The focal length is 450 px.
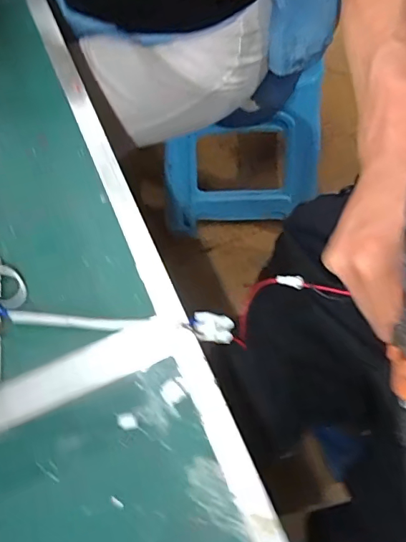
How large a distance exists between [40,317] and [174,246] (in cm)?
85.0

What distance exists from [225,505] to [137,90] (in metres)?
0.53

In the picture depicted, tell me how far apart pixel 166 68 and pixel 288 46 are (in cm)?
16.7

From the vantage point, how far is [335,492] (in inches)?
38.25

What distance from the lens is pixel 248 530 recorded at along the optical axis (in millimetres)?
314

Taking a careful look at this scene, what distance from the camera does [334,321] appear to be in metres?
0.47

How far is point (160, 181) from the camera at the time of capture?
1173mm

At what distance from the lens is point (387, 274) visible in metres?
0.26

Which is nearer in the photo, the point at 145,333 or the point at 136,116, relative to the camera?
the point at 145,333

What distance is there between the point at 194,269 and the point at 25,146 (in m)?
0.76

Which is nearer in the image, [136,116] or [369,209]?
[369,209]

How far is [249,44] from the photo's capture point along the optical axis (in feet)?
2.02

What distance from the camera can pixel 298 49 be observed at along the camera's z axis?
0.64 metres

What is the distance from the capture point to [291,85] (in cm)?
75.9

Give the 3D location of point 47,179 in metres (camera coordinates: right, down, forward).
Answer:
(-0.152, -0.088, 0.428)

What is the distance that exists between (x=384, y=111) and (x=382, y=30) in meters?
0.09

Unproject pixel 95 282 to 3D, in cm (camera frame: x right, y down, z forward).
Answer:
(-9.5, 1.0, 38.3)

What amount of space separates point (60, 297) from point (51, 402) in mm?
88

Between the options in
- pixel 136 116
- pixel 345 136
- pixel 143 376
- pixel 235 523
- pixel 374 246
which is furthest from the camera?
pixel 345 136

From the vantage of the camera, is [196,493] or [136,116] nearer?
[196,493]

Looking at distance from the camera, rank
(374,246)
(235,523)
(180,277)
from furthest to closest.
(180,277) > (235,523) > (374,246)

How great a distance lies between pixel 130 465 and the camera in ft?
1.09

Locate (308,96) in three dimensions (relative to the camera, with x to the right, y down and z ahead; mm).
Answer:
(170, -291, 791)
